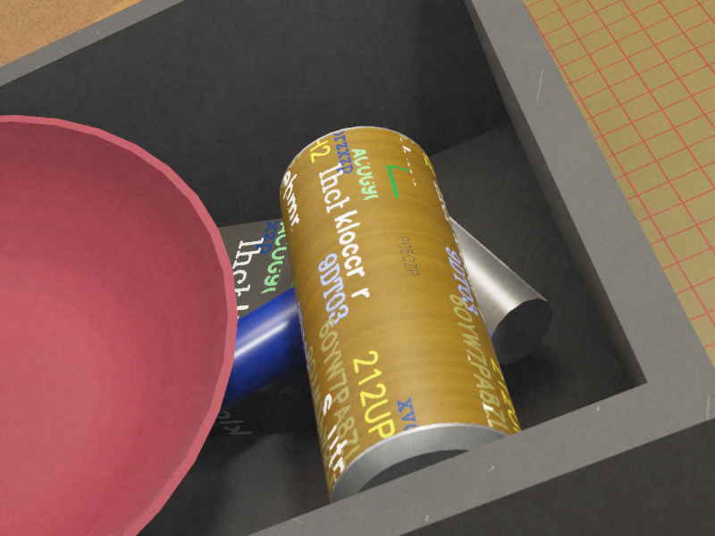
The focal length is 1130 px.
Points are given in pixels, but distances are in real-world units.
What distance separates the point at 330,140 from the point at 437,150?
13.6cm

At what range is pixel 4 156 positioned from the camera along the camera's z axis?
15.53 inches

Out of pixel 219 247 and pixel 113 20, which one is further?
pixel 113 20

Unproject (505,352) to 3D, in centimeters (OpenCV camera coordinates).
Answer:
(4.9, 2.8, 37.8)

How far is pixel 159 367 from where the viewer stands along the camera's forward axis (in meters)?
0.36

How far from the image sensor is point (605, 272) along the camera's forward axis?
0.26m

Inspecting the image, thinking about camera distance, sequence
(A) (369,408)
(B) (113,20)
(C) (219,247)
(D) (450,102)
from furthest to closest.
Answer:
1. (D) (450,102)
2. (B) (113,20)
3. (C) (219,247)
4. (A) (369,408)

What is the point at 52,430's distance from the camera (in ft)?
1.19

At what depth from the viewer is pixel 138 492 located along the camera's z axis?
329 millimetres

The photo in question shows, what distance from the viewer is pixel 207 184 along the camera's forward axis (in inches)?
18.92

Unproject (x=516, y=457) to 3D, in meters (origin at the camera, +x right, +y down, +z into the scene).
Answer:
(0.034, 0.040, 0.240)

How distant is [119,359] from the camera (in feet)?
1.23

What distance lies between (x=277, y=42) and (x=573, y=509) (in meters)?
0.25

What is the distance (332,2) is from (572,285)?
0.14m

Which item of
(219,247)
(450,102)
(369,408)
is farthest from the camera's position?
(450,102)

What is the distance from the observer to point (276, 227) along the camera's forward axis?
1.501 ft

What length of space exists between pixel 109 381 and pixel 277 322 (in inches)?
2.32

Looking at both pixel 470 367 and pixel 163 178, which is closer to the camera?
pixel 470 367

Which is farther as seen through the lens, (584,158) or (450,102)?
(450,102)

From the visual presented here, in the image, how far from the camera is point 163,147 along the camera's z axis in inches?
18.24

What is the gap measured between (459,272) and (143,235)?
0.12 m

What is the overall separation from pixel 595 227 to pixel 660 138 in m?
0.19

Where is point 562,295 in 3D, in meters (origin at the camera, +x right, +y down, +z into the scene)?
(0.075, 0.010, 0.415)
